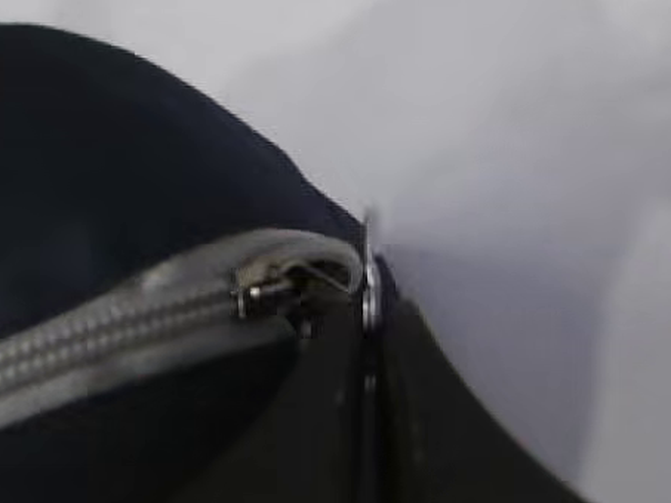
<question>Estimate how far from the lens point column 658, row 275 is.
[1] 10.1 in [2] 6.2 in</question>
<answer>1</answer>
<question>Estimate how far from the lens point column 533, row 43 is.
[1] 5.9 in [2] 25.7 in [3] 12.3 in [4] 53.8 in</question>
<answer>3</answer>
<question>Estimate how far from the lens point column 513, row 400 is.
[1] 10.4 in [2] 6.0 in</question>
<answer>1</answer>
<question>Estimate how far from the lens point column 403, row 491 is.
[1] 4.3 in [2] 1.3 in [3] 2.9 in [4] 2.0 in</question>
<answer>3</answer>
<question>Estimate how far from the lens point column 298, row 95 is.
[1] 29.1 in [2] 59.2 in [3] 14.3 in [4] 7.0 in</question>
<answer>3</answer>
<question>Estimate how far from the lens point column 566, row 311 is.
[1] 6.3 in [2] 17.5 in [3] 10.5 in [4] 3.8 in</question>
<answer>3</answer>
